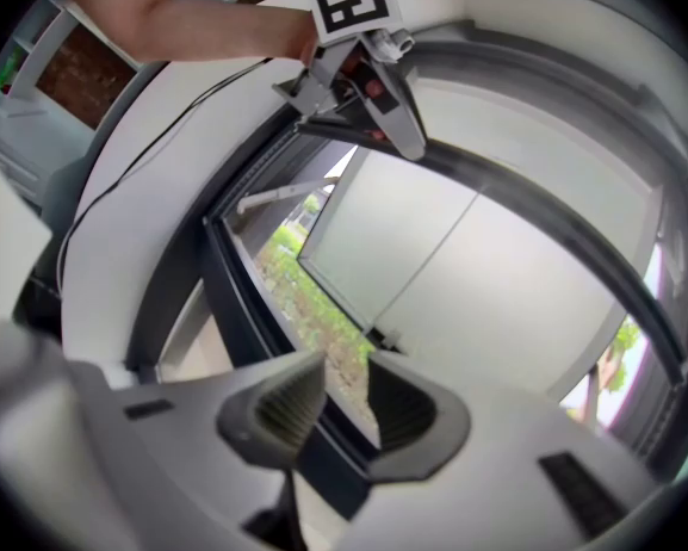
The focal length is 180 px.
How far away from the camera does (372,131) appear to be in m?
0.20

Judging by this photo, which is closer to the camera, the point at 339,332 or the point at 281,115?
the point at 281,115

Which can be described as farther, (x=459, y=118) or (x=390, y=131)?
(x=459, y=118)

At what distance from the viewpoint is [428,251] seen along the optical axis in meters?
0.41

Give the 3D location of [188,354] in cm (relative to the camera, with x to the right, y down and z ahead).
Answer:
(-70.6, 37.5, 63.7)

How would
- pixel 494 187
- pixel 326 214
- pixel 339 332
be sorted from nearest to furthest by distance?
pixel 494 187
pixel 326 214
pixel 339 332

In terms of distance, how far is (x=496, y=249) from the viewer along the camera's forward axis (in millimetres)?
323

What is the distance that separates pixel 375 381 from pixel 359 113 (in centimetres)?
27.6

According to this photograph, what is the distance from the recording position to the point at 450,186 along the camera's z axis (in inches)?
14.68

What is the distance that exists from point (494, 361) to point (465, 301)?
0.522ft

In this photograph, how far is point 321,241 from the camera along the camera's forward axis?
2.000 feet

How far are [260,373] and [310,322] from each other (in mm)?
2047

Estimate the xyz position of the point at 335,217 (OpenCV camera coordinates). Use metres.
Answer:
(-0.027, -0.191, 0.574)

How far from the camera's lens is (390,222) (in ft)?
1.53

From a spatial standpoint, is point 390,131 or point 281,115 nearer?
point 390,131

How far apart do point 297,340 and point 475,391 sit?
434 mm

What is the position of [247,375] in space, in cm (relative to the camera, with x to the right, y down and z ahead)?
(-4.4, 4.7, 7.2)

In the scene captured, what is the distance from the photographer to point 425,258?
1.357 ft

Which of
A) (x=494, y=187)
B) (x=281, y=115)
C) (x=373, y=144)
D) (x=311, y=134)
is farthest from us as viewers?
(x=281, y=115)

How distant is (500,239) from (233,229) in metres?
0.64

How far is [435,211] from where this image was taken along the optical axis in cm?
39.6

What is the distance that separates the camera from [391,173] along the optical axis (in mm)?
457

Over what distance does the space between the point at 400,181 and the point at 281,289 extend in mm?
2051
